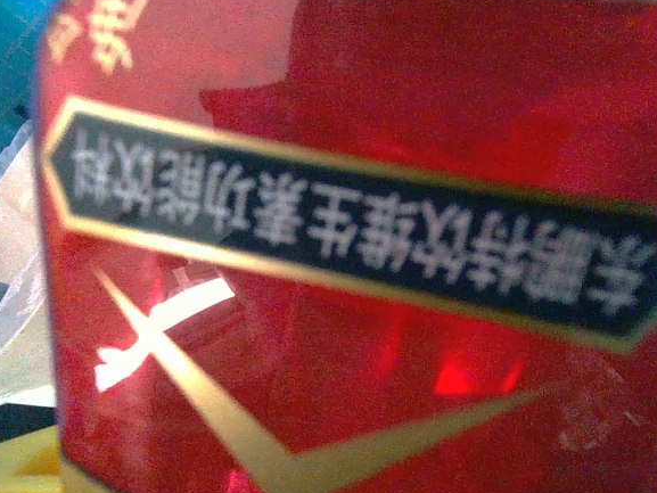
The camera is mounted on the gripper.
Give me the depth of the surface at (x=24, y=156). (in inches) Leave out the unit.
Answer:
15.7
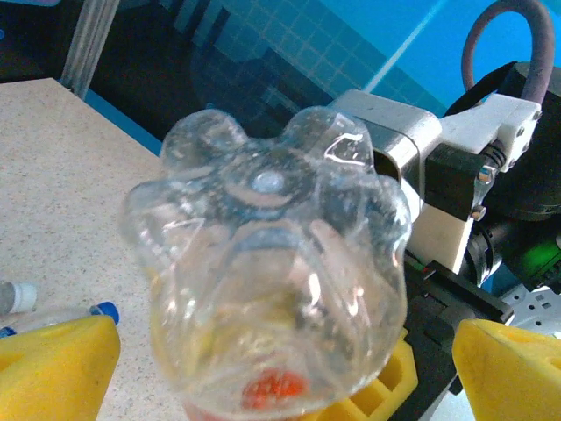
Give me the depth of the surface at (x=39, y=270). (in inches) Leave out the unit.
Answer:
15.8
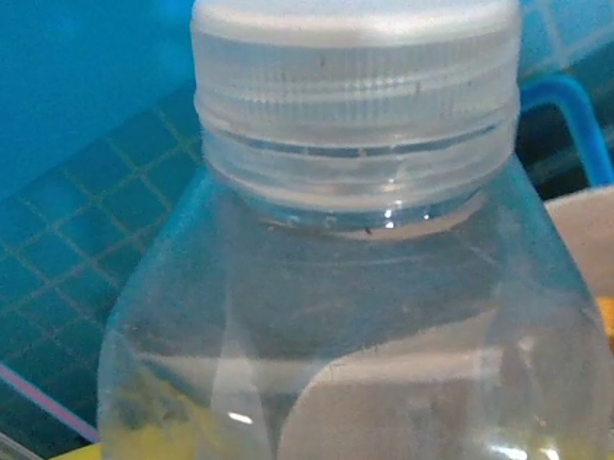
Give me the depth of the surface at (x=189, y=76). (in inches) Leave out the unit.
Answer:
13.3
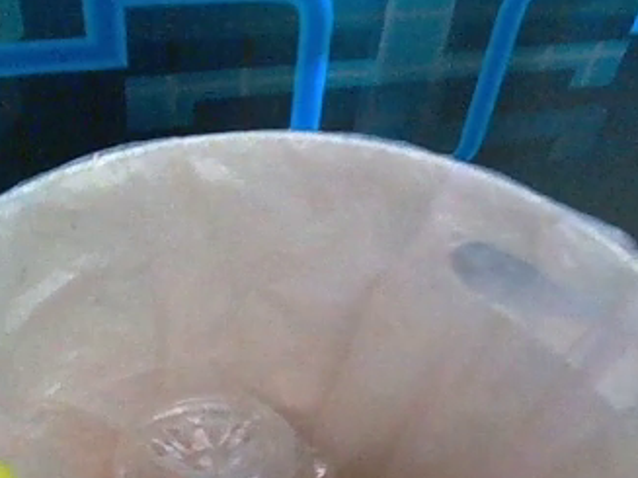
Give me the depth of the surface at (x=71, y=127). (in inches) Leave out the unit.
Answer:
15.2
